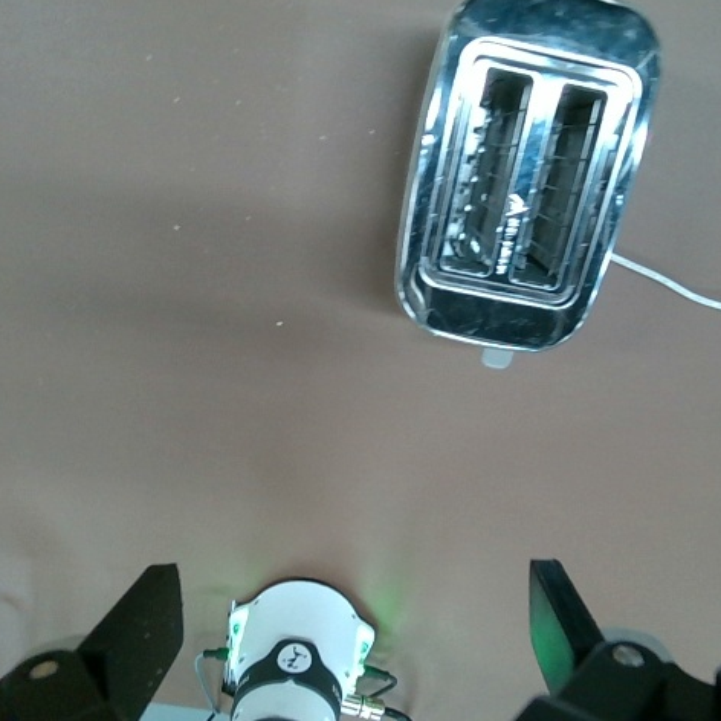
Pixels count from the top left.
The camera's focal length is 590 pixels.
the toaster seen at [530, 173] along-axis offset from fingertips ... 26.3 cm
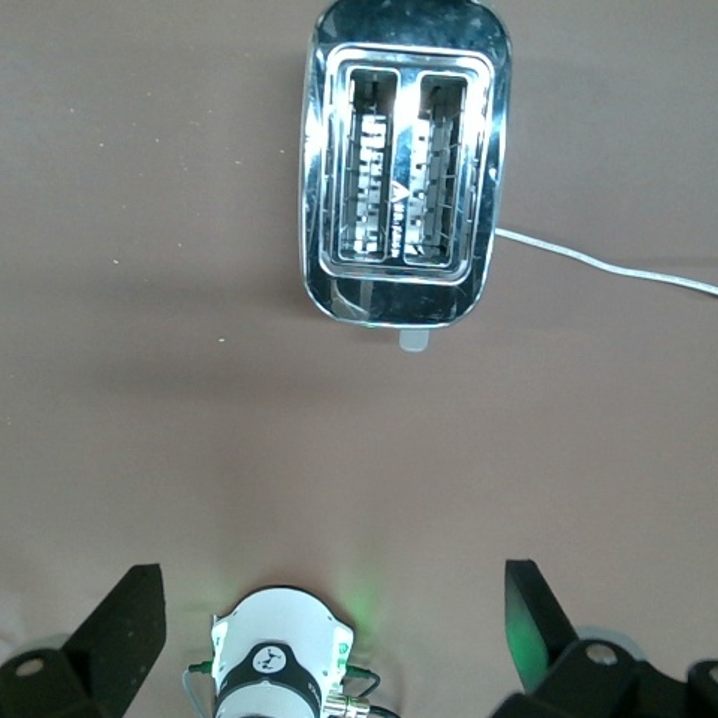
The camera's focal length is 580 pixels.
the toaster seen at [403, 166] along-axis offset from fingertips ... 29.4 cm
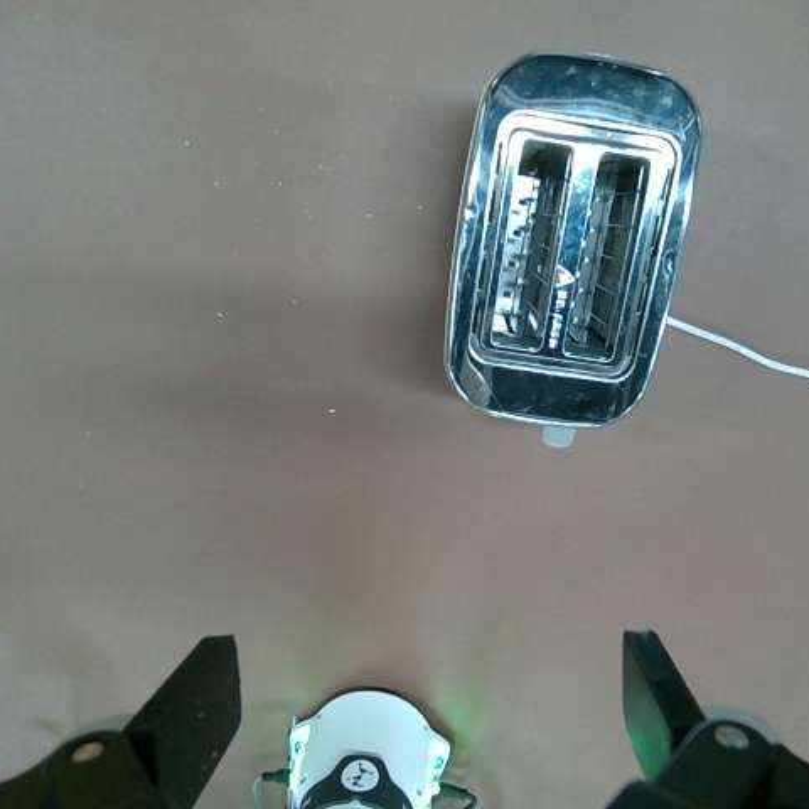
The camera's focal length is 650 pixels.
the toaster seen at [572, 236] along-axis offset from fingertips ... 29.1 cm
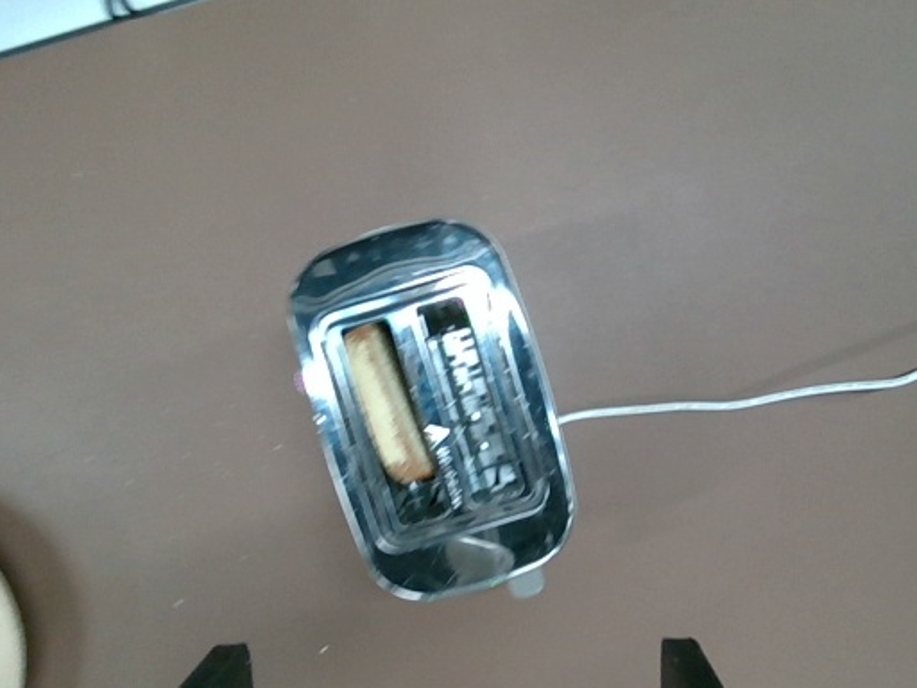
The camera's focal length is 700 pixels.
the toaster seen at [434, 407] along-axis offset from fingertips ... 30.1 cm
